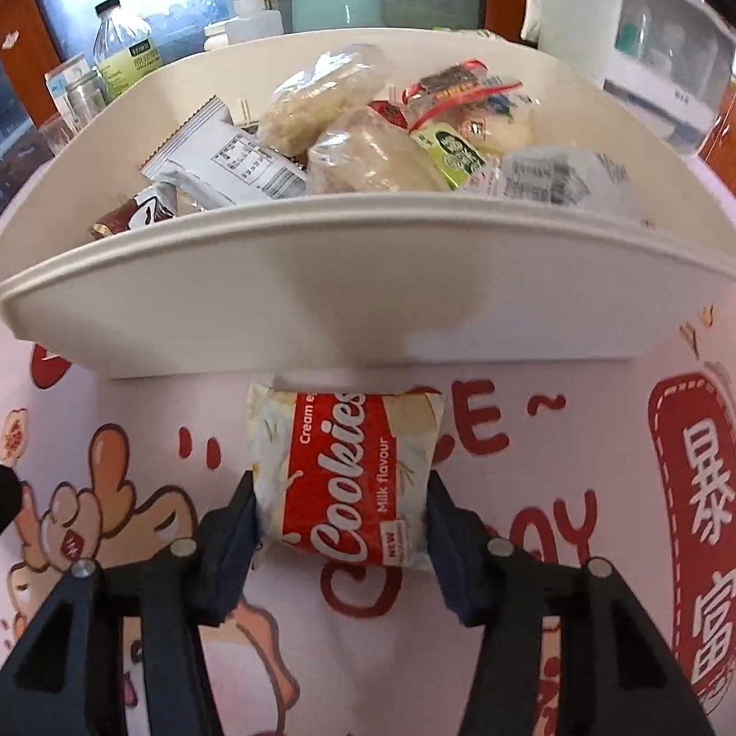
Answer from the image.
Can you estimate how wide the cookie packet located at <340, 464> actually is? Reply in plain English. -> The span of the cookie packet located at <340, 464> from edge to edge is 5.6 cm.
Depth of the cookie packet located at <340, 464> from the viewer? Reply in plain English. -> The cookie packet located at <340, 464> appears at a camera distance of 10.9 cm.
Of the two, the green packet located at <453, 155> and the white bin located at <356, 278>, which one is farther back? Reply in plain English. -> Of the green packet located at <453, 155> and the white bin located at <356, 278>, the camera is farther from the green packet.
